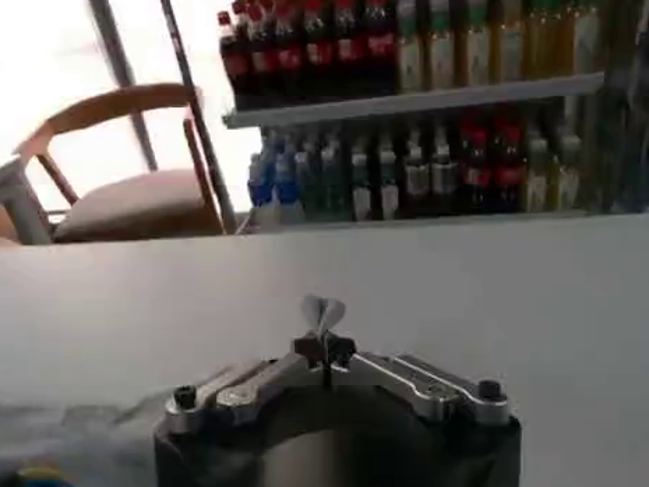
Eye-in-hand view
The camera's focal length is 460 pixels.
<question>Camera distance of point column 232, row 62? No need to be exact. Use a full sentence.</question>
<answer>Measured from the camera, point column 232, row 62 is 114 cm away.</answer>
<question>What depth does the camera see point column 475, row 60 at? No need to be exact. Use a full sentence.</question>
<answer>From the lens, point column 475, row 60 is about 104 cm away.</answer>
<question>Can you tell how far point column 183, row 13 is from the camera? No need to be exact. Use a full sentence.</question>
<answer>Point column 183, row 13 has a depth from the camera of 167 cm.</answer>
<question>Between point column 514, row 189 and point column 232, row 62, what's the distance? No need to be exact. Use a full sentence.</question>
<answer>The estimated distance from point column 232, row 62 to point column 514, row 189 is 77 cm.</answer>
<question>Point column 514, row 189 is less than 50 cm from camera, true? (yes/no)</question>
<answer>no</answer>
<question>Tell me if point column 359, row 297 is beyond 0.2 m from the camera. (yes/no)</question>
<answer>yes</answer>
